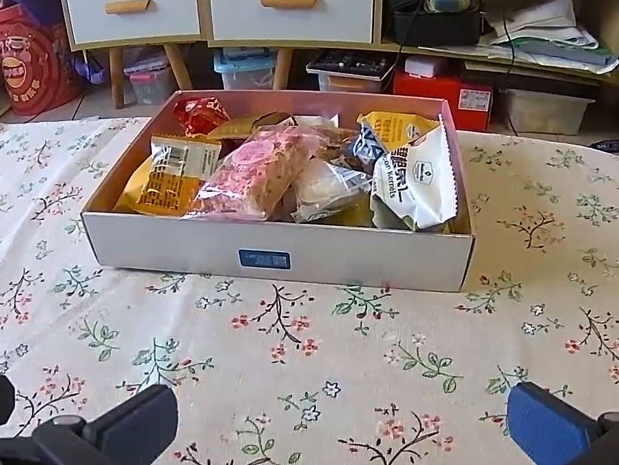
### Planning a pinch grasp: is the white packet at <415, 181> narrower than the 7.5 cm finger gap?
yes

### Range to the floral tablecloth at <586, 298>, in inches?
~12.6 in

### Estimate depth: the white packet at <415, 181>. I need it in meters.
~0.285 m

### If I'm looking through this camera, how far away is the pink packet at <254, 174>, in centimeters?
~29.9 cm

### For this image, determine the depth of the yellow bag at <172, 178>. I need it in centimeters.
~31.6 cm

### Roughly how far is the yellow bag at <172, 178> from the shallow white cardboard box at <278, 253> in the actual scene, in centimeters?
~8.7 cm

